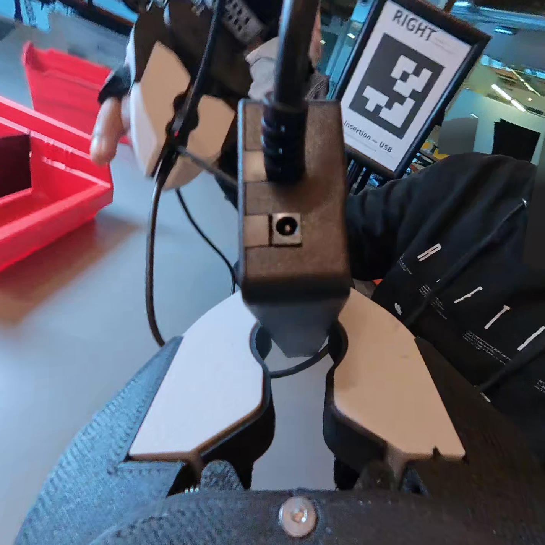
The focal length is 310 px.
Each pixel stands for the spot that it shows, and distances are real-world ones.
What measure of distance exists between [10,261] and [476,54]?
33.39 inches

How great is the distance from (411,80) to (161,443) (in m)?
0.846

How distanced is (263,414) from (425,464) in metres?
0.036

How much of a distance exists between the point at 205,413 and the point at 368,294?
1.593 ft

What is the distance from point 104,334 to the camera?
0.324 m

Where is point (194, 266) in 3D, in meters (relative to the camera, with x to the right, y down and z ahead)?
(-0.110, -0.005, 0.467)

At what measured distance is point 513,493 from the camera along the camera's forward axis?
0.048m

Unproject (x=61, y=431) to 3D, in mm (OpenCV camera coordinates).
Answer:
(-161, 125, 241)

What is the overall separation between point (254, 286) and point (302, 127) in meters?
0.030

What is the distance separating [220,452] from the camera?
6.3 centimetres

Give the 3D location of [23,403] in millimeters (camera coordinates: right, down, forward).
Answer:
(-193, 105, 250)

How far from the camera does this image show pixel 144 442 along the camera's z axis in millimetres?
64

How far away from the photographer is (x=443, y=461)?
2.17 inches

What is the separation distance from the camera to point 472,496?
49 millimetres

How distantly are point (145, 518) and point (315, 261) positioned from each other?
5.1 centimetres

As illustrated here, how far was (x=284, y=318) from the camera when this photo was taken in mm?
71

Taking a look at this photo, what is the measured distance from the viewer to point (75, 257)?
1.317ft

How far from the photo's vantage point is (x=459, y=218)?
401 millimetres
